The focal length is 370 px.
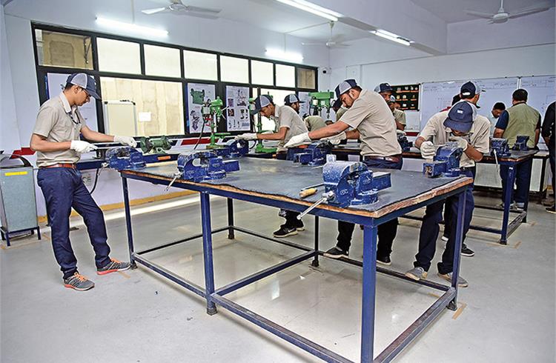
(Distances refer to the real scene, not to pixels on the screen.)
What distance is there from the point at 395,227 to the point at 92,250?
9.48 ft

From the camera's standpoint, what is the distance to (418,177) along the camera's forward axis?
2.25 metres

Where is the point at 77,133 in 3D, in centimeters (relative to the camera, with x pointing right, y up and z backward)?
(-159, 38, -291)

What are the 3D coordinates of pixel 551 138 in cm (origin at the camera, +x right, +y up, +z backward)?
(370, 59, -496)

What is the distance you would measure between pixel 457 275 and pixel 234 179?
155 cm

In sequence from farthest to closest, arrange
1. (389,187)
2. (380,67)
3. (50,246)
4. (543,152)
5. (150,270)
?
(380,67), (543,152), (50,246), (150,270), (389,187)

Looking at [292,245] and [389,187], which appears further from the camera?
[292,245]

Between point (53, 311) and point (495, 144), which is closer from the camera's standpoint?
point (53, 311)

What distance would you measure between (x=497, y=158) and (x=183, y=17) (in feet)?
15.7

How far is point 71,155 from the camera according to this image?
9.15 feet

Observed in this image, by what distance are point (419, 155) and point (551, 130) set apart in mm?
2173

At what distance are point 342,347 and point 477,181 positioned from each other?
4.72 meters

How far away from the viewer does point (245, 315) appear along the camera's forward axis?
211 cm

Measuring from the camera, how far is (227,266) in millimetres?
3191

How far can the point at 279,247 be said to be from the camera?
143 inches

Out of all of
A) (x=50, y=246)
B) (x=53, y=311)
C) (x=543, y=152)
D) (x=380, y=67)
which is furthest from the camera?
(x=380, y=67)

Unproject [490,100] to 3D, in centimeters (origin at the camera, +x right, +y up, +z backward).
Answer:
(380, 145, -657)

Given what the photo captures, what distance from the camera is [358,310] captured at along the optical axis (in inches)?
94.3

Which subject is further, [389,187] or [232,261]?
[232,261]

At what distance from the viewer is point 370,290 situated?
1591mm

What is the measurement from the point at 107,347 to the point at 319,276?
1.56m

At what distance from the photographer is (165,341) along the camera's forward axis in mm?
2125

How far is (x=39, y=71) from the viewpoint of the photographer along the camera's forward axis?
4.45 meters
